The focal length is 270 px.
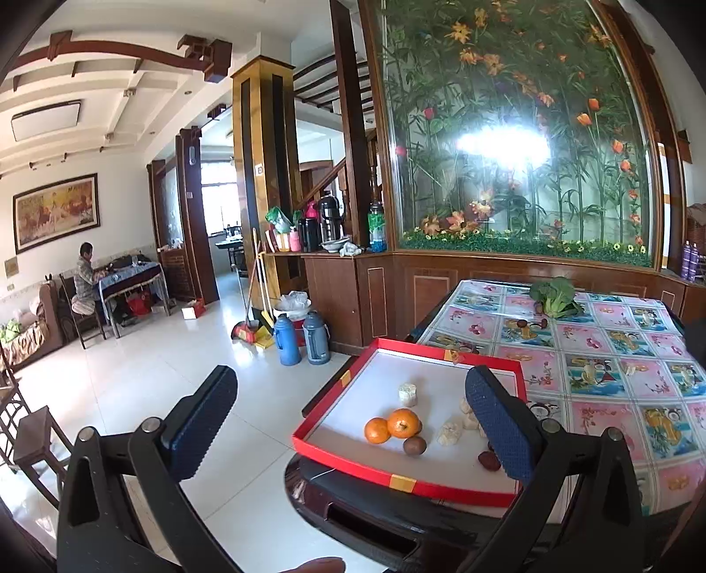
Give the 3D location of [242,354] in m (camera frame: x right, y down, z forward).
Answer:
(-0.850, 0.502, 1.989)

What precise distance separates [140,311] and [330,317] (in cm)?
292.1

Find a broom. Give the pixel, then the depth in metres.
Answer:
(247, 326), 2.255 metres

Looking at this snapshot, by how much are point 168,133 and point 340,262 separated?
3530 millimetres

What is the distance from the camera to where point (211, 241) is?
13.556ft

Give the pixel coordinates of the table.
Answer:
(618, 375)

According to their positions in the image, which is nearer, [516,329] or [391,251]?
[516,329]

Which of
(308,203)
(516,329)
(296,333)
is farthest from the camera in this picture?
(308,203)

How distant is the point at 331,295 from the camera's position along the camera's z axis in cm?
181.1

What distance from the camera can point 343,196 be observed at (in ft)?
6.16

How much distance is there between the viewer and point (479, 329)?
0.55m

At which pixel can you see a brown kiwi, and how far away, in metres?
[415,445], 0.252 metres

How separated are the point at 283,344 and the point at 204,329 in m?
1.28

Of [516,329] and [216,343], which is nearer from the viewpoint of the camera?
[516,329]

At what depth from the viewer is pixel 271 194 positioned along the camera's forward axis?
2.00m

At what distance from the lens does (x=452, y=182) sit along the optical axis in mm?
1405

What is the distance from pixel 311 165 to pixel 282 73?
3.56 metres

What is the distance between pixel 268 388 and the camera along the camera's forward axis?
5.163ft

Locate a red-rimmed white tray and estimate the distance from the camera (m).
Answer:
(397, 481), 0.210 m

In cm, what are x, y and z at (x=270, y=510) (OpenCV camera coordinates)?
(-30.5, 84.1, 75.6)

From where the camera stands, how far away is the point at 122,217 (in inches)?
126.67
